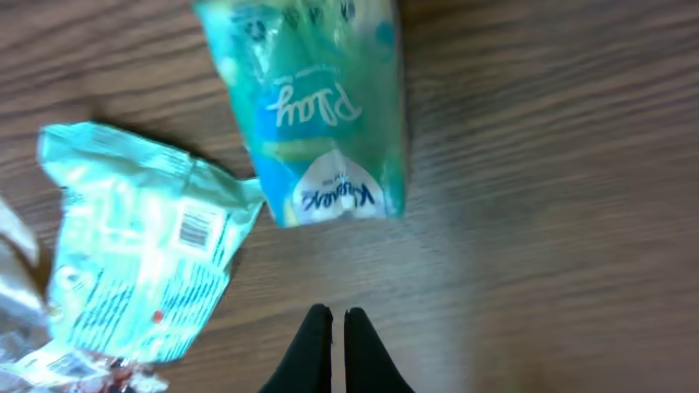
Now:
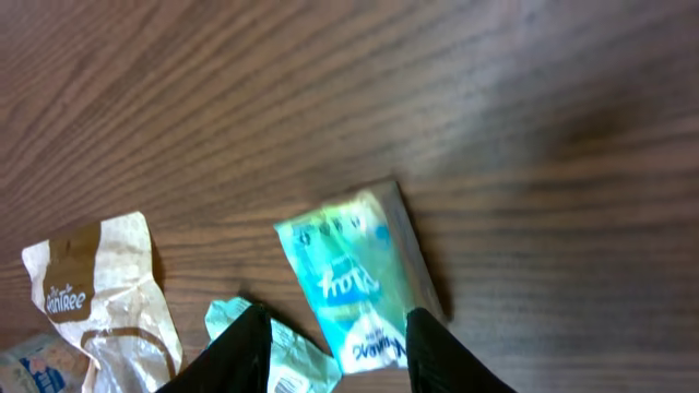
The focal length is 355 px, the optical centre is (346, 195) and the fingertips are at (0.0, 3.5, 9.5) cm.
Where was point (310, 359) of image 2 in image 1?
[220, 186]
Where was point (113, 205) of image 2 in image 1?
out of view
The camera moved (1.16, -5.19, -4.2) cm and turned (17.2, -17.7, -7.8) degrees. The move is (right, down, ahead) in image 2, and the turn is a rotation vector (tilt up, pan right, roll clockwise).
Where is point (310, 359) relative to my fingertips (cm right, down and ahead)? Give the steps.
Same point in image 1: (220, 186)
Lens distortion: small
Without the rotation = (220, 186) rotated by (-17.2, 17.7, 7.8) degrees = (328, 283)
Disparity in y = 283 - 359 = -76 px
Pixels from centre = 283 - 195 = 88 px
Depth = (focal length × move down - pixels from centre × move ahead) / disparity = (355 × (-5.19) - 88 × (-4.2)) / (-76) = (-1842.45 - (-369.6)) / (-76) = -1472.85 / (-76) = 19.4 cm
Right of the camera = (x - centre x) × depth / focal length = (310 - 346) × 19.4 / 355 = -2.0 cm
Down from the camera = (y - centre y) × depth / focal length = (359 - 195) × 19.4 / 355 = 9.0 cm
Offset = (right, down, depth) - fingertips = (-2.0, 9.0, 19.4) - (0.0, 3.5, 9.5) = (-2.0, 5.5, 9.9) cm
Between the fingers? no
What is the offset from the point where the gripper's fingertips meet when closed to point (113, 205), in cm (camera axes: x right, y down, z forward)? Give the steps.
Same point in image 1: out of view, so can't triangulate
Depth ≈ 24.8 cm
Right of the camera ≈ -16.5 cm
Down from the camera ≈ 0.8 cm
Offset = (right, down, depth) - fingertips = (-16.5, 0.8, 24.8) - (0.0, 3.5, 9.5) = (-16.5, -2.7, 15.3) cm
Between the fingers? no
